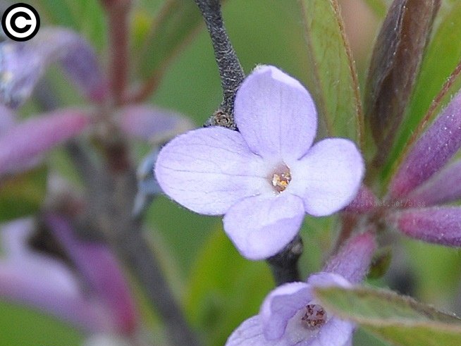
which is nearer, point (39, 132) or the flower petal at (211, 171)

The flower petal at (211, 171)

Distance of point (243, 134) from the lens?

12.5cm

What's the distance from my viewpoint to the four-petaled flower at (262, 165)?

12.7cm

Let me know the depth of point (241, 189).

12.5cm

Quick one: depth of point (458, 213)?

12.8cm

